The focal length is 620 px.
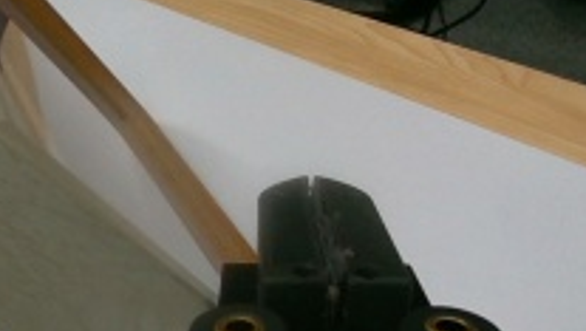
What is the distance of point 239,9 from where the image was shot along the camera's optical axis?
1.690 ft

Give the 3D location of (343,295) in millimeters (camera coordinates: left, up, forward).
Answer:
(-6, -17, 78)

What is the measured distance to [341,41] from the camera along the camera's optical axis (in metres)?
0.469

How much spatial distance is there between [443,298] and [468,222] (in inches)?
1.93

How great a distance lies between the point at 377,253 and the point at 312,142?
0.880 ft

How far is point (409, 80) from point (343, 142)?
10.0cm

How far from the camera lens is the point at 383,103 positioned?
0.377 meters

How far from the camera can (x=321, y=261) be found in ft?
0.275

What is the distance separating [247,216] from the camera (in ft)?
1.015

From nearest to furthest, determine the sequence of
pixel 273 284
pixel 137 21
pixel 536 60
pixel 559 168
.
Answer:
pixel 273 284 < pixel 559 168 < pixel 137 21 < pixel 536 60

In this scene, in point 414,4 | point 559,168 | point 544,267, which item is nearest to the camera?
point 544,267

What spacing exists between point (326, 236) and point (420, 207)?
226mm

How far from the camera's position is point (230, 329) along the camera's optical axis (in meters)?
0.072

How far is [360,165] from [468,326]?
0.868 ft

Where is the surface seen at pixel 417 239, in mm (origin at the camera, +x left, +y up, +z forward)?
(-58, -35, 294)

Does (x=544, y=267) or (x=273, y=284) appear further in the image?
(x=544, y=267)

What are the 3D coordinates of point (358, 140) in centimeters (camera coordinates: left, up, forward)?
(-3.6, 1.4, 35.2)

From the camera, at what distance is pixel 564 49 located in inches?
60.07

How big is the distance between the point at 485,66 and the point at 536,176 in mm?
133

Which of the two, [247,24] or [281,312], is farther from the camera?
[247,24]

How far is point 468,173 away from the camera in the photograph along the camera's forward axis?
1.072 feet

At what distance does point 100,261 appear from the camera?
0.077 meters

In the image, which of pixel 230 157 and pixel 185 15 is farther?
pixel 185 15
